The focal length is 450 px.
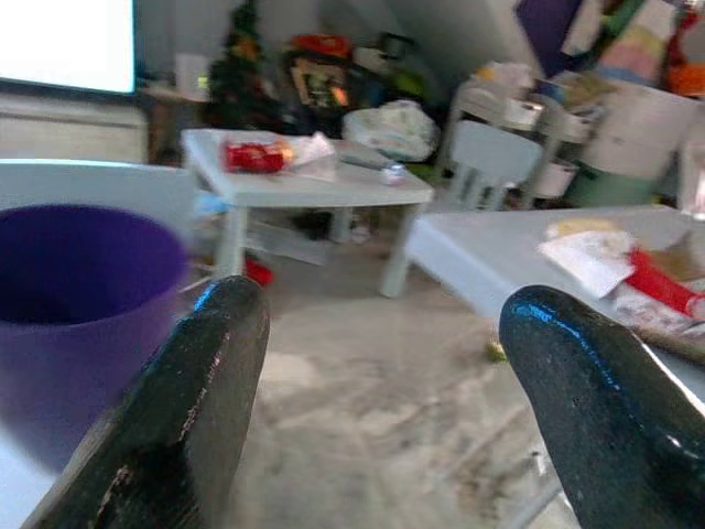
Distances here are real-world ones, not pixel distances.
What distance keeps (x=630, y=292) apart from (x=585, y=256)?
5.3cm

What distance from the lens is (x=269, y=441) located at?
41.05 inches

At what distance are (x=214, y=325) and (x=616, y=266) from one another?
1.505 feet

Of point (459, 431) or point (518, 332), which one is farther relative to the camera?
point (459, 431)

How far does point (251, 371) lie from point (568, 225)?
0.498 meters

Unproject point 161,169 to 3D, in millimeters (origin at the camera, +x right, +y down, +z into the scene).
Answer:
(-319, -151, 738)

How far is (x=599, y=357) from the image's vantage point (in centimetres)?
6.9

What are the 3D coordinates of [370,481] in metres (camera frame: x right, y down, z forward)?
(0.038, 0.505, 1.013)

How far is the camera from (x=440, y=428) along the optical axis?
3.936 feet

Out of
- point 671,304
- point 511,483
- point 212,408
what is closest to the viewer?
point 212,408

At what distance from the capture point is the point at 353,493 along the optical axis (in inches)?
38.55

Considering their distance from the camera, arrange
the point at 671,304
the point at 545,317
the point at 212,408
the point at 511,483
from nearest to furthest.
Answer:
the point at 212,408 → the point at 545,317 → the point at 671,304 → the point at 511,483

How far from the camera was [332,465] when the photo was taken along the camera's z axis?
40.39 inches

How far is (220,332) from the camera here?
0.237 ft

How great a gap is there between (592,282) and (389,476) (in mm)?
784

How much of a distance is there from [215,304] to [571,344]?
0.208 ft

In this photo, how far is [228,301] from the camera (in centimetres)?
8.5

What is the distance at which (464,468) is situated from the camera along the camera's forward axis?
1.104m

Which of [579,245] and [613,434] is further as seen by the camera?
[579,245]

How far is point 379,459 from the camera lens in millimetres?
1071

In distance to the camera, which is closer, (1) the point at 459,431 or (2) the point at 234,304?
(2) the point at 234,304

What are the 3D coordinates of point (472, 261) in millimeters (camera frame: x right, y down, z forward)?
(118, 1, 444)
